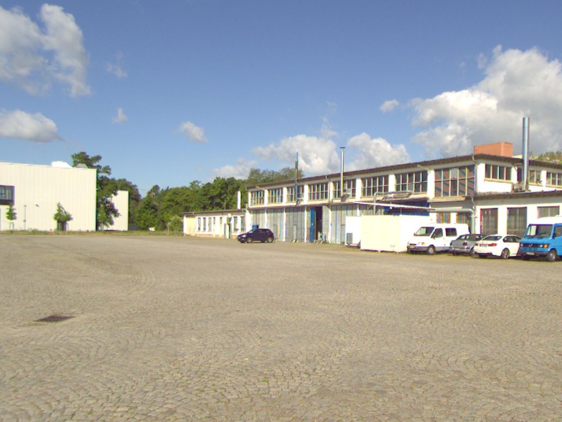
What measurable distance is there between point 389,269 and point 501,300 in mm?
7159

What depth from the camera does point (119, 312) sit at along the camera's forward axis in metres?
9.99

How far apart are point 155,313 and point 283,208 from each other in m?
57.5

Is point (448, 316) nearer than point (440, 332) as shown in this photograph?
No

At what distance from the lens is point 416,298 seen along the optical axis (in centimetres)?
1195

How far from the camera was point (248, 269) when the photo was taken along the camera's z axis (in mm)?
19067

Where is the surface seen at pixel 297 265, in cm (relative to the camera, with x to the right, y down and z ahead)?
(68, 211, 2128)

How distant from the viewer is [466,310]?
10.7 m

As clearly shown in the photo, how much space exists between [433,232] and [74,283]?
27110mm

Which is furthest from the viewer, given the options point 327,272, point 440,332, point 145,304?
point 327,272

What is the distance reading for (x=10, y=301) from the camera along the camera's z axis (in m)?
11.2

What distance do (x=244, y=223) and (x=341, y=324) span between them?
221ft

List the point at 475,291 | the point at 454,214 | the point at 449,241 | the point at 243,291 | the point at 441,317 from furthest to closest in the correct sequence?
1. the point at 454,214
2. the point at 449,241
3. the point at 475,291
4. the point at 243,291
5. the point at 441,317

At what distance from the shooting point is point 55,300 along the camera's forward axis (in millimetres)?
11674

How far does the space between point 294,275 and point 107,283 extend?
565cm

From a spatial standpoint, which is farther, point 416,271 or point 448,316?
point 416,271

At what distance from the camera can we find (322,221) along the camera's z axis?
5830cm

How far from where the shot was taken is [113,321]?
8545 mm

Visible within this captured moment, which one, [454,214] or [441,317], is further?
[454,214]

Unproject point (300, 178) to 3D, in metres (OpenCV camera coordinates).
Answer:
(2.37, -3.73, 63.27)

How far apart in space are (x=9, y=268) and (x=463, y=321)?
1623 cm

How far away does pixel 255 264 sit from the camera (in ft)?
72.5

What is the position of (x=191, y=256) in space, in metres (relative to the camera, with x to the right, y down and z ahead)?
(-4.70, 2.31, 27.83)
